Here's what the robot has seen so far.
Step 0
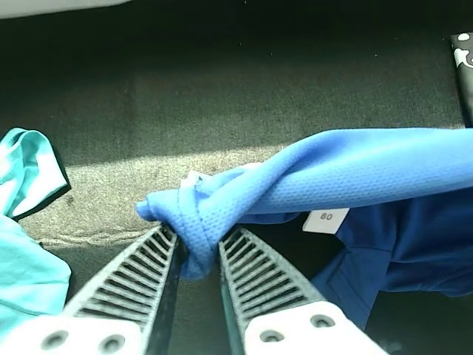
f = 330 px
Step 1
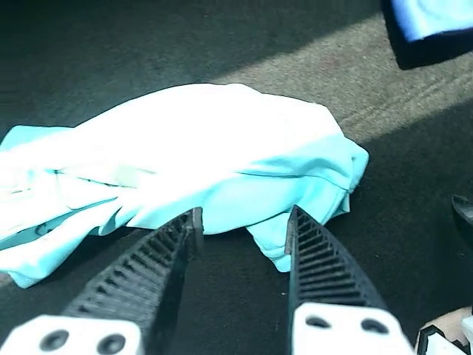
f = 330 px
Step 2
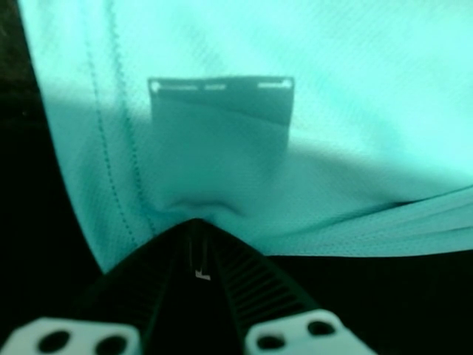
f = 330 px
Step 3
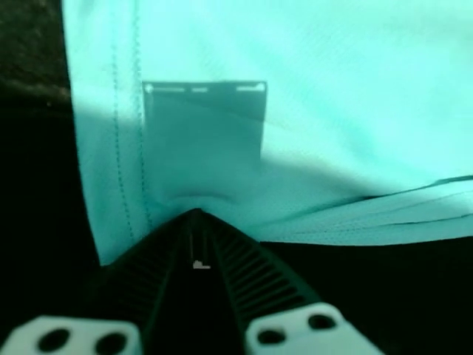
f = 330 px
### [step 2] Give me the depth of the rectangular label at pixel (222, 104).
about 0.108 m

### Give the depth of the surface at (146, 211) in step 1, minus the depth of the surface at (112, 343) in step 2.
0.206 m

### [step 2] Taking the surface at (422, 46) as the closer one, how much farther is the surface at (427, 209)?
about 0.020 m

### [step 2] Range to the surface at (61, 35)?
about 0.096 m

